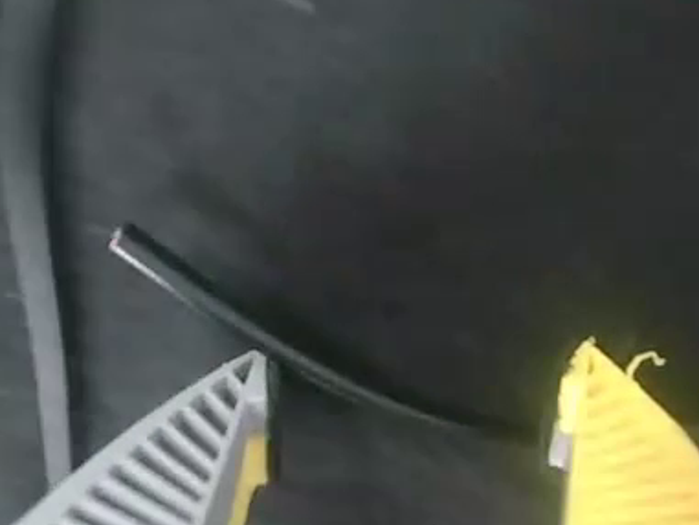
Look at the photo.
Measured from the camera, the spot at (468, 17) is 132 millimetres away.
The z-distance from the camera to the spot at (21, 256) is 141 millimetres.
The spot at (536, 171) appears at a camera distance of 138 millimetres.
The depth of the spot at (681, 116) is 135 millimetres.
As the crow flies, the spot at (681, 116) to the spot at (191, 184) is 81 millimetres.
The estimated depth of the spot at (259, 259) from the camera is 141 millimetres.
